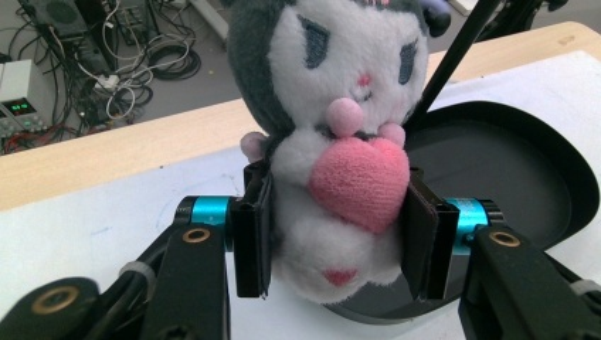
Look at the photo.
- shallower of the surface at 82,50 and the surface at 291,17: surface at 291,17
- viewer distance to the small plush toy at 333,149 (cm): 6.4
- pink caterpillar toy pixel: Not in frame
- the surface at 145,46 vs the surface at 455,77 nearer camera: surface at 455,77
